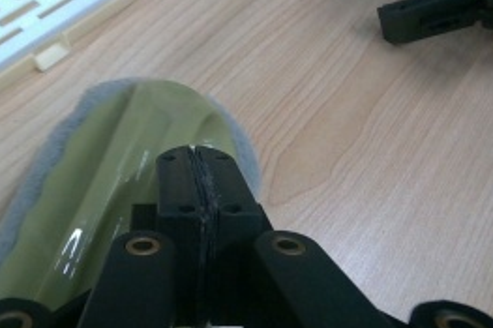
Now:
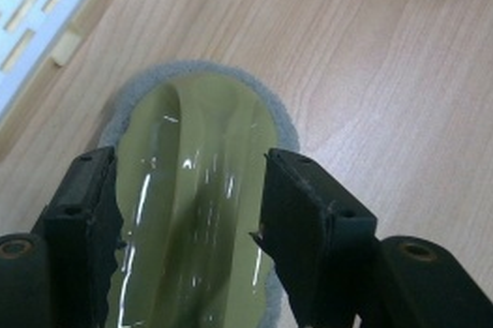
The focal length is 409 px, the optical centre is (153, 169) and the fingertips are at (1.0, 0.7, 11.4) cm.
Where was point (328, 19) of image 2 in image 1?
[306, 93]
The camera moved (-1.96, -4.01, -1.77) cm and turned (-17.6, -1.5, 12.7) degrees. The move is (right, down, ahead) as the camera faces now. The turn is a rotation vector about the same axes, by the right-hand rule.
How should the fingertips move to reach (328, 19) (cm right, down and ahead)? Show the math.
Match in image 1: (306, 93)
Lens distortion: small
With the camera's turn undone = (306, 93) rotated by (17.6, 1.5, -12.7) degrees = (301, -90)
Disparity in y = -90 - 19 = -109 px
Pixels from centre = -90 - 169 = -259 px
Depth = (focal length · move down - pixels from centre · move ahead) / disparity = (409 · (-4.01) - (-259) · (-1.77)) / (-109) = (-1640.09 - 458.43) / (-109) = -2098.52 / (-109) = 19.3 cm
Right of the camera = (x - centre x) · depth / focal length = (328 - 153) · 19.3 / 409 = 8.3 cm
Down from the camera = (y - centre y) · depth / focal length = (19 - 169) · 19.3 / 409 = -7.1 cm
From the fingertips = (right, down, depth) - fingertips = (8.3, -7.1, 19.3) - (1.0, 0.7, 11.4) = (7.3, -7.8, 7.9) cm
Between the fingers? no
